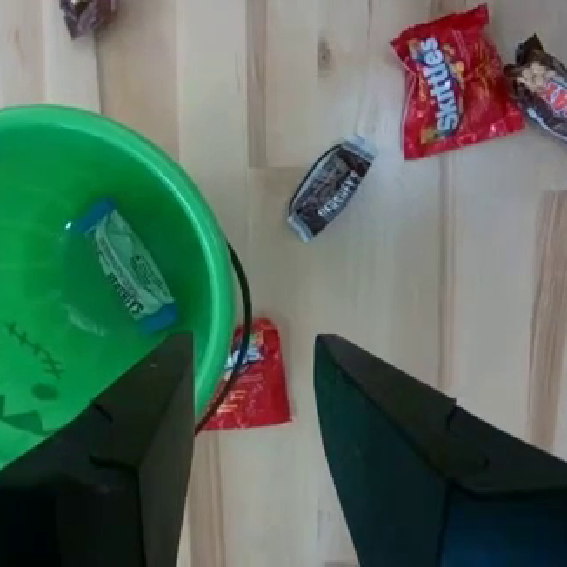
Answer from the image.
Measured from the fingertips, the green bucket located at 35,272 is 282 millimetres away.
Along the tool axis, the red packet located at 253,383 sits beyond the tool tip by 220 millimetres.
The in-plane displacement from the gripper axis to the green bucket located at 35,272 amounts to 121 millimetres left and 77 millimetres down.
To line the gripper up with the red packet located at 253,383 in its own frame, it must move 145 millimetres down.
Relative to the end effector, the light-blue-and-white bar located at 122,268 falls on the left.
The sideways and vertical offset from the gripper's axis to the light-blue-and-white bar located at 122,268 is 62 millimetres left and 69 millimetres down.
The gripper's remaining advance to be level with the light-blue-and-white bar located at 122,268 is 229 millimetres.
